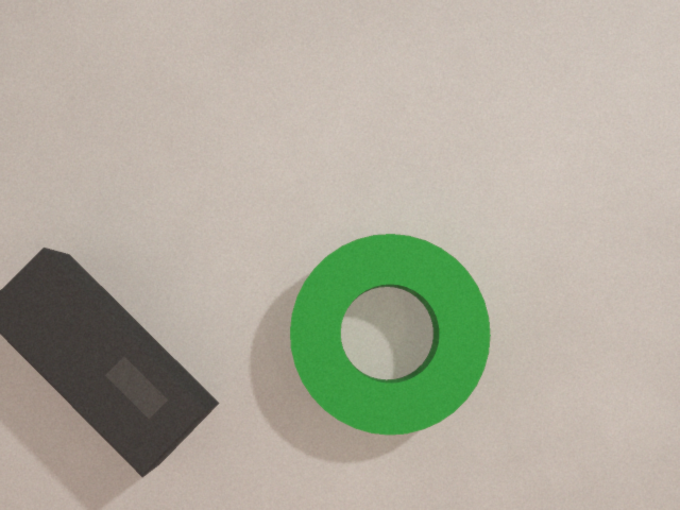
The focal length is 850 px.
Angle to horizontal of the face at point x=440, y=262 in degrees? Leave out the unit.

0

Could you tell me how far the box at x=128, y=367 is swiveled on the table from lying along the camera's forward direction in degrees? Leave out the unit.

45

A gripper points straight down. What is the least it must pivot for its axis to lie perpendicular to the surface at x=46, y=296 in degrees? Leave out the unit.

0

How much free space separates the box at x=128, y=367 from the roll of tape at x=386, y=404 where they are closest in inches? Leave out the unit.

1.2

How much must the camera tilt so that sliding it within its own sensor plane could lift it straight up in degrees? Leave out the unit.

85

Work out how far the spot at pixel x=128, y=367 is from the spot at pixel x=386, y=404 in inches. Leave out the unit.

3.3

